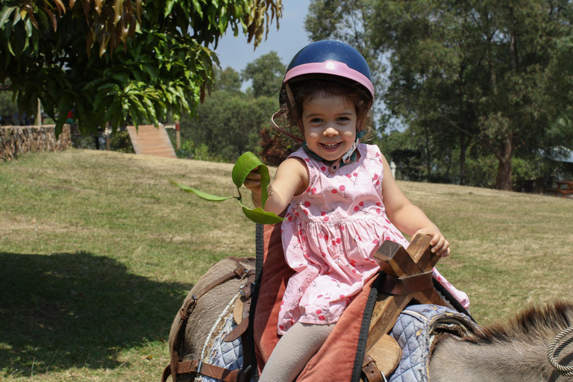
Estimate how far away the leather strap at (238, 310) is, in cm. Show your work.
Edge pixels: (254, 269), (233, 340)
Actual size: about 37.8 cm
Size in pixels = sqrt((254 - 233)^2 + (340 - 269)^2) = 74 px
Focal length: about 510 px
Depth = focal length * actual size / size in pixels = 510 * 37.8 / 74 = 260.5 cm
